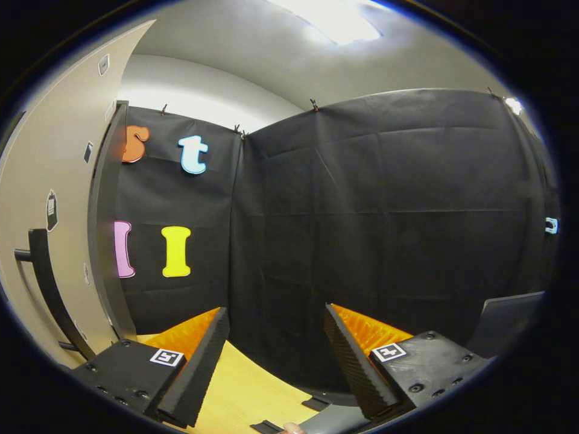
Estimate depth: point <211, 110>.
Estimated at 41.4 in.
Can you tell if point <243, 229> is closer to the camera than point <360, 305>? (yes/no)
No
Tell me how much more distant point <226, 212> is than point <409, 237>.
It's 20.6 in farther away.
